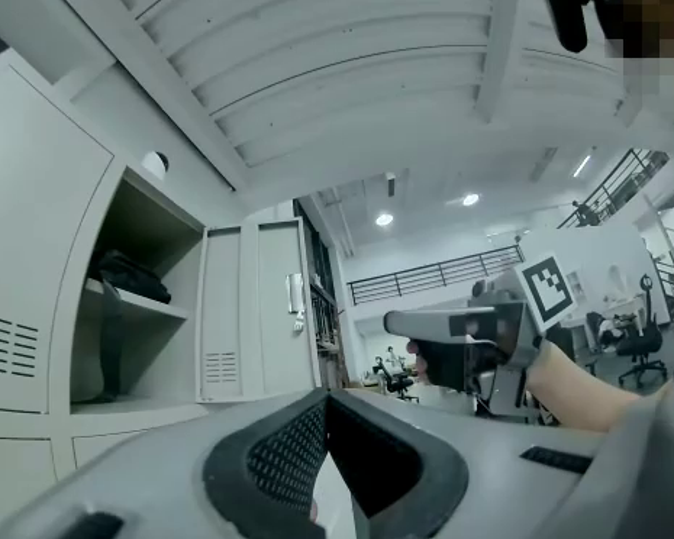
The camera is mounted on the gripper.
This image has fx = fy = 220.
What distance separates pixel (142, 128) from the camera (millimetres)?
745
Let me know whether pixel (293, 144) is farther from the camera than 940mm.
yep
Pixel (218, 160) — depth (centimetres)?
124.2
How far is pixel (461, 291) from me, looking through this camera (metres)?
6.177
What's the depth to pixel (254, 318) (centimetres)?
44.3
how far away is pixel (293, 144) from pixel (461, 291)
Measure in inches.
253.4
